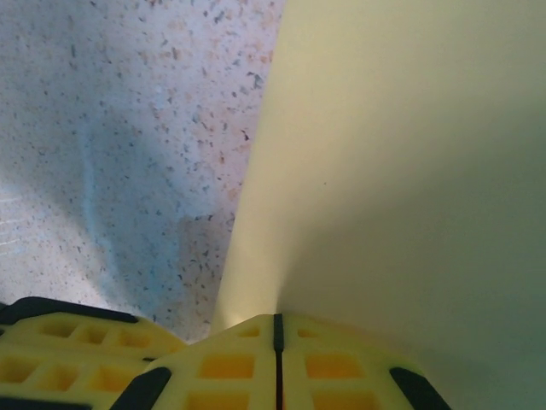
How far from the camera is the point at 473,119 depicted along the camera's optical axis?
62 millimetres

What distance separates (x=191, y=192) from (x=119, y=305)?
9.5 cm

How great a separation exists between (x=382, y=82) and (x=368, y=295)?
4.9 centimetres

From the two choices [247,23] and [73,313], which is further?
[73,313]

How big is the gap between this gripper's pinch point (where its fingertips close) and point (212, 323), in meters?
0.042

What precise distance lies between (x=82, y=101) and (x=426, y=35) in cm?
14.7

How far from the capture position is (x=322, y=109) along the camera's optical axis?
80 millimetres

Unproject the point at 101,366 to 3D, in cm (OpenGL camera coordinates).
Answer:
(-4.8, -4.4, -9.2)

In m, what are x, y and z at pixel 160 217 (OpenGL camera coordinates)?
(-0.045, -0.004, -0.132)

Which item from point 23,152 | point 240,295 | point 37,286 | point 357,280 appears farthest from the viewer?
point 37,286

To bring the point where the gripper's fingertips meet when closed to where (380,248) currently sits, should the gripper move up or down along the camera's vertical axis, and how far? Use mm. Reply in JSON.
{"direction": "up", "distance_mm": 25}

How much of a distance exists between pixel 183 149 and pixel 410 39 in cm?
7.7

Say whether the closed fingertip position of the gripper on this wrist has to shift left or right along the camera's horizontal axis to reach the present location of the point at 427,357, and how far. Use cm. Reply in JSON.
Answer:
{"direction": "right", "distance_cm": 3.4}

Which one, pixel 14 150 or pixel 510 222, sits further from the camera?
pixel 14 150

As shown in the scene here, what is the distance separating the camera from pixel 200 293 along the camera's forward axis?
0.415ft

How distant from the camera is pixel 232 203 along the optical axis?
106mm

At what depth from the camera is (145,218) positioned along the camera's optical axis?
13.9 cm

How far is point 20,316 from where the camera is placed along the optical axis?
0.105 meters

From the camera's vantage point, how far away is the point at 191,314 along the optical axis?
0.438ft

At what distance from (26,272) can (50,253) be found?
69 millimetres

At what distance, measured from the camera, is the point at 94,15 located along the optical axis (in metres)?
0.131

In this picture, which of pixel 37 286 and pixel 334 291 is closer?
pixel 334 291

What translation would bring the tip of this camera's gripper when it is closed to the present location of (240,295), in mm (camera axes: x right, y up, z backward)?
(-13, 6, -19)

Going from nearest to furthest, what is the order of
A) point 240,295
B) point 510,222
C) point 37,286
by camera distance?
point 510,222 → point 240,295 → point 37,286

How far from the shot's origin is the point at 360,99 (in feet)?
0.243

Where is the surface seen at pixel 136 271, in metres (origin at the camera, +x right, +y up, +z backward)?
(-0.063, -0.029, -0.154)
